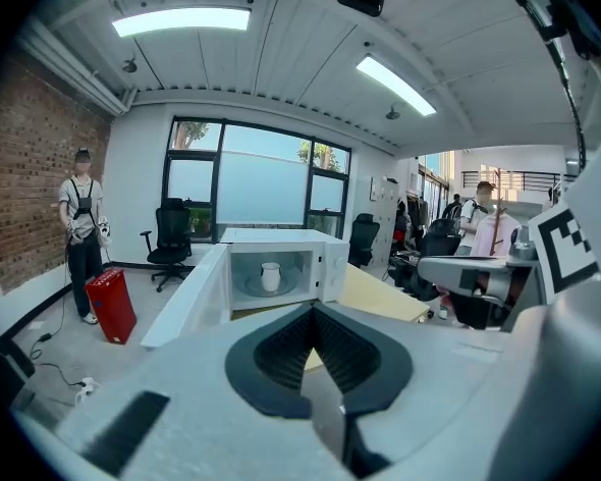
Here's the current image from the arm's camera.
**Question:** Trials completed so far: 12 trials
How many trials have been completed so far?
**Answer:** So far, 12 trials have been completed.

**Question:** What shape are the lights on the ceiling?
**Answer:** Long and rectangular

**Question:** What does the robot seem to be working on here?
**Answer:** It seems to be putting a cup into a microwave or taking it out.

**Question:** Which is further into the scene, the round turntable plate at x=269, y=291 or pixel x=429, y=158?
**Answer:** pixel x=429, y=158

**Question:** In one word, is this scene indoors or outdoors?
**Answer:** Indoors

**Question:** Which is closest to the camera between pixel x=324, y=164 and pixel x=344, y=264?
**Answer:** pixel x=344, y=264

